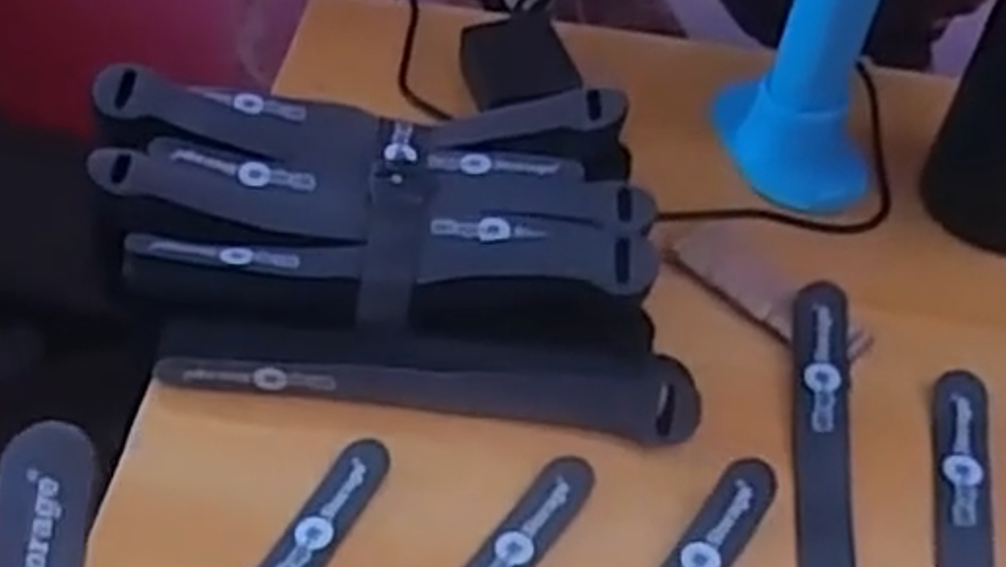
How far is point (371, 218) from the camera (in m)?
0.489
